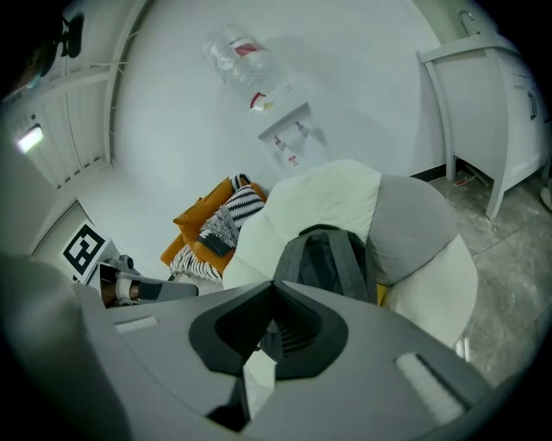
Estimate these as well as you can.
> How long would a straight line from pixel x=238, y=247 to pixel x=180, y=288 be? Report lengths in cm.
48.4
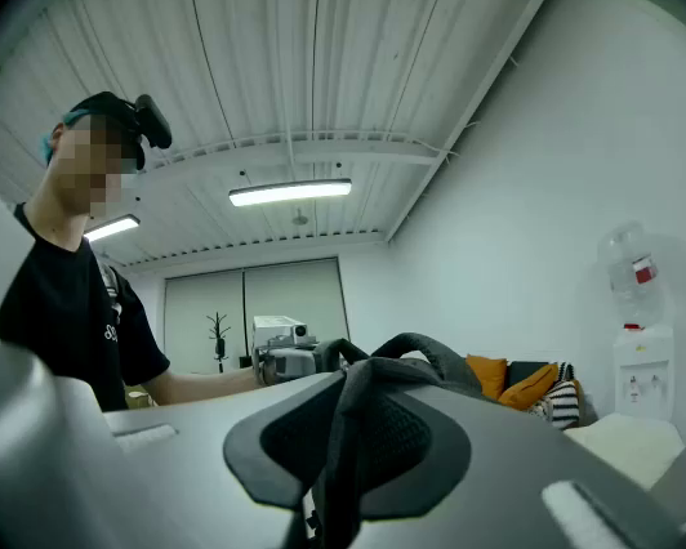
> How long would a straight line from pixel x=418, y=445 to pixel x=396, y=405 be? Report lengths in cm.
2.0
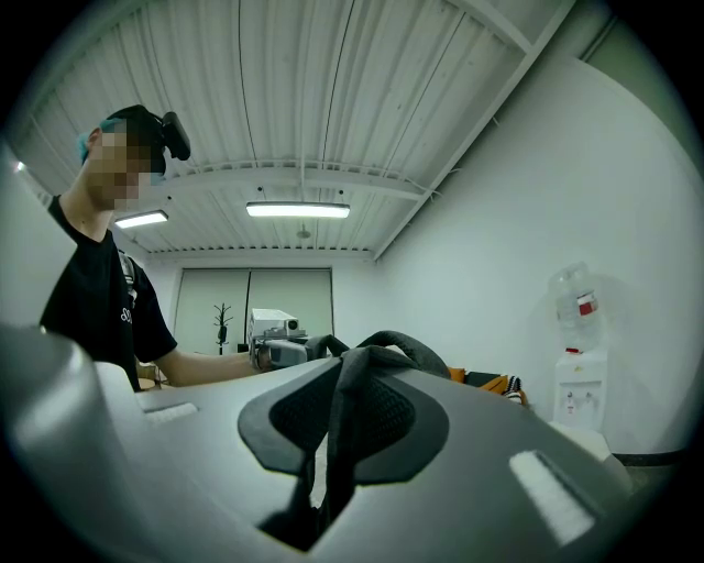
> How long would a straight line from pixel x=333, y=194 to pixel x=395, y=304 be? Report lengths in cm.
208.1
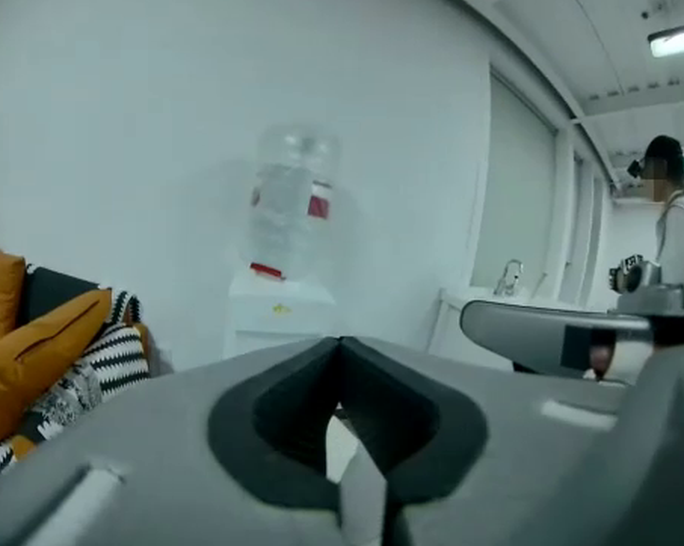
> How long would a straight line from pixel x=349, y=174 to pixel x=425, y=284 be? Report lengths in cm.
70.0
